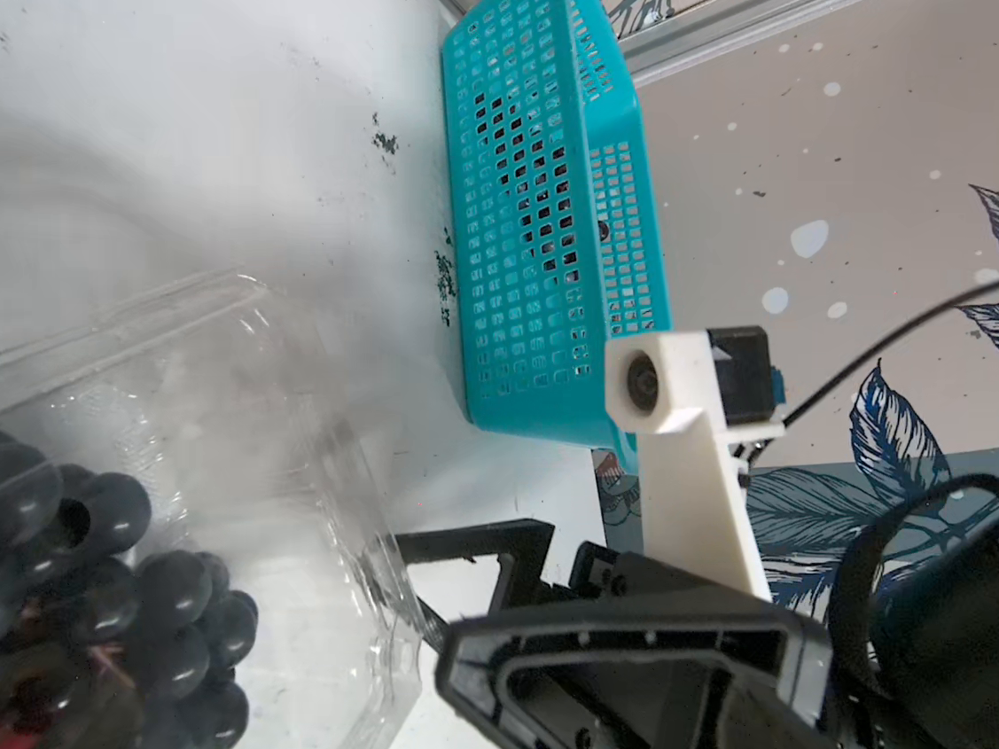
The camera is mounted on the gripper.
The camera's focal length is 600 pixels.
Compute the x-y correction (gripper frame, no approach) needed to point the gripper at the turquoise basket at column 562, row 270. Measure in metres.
Right 0.080 metres / down 0.024 metres
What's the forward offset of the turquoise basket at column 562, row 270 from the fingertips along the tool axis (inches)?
10.7 inches
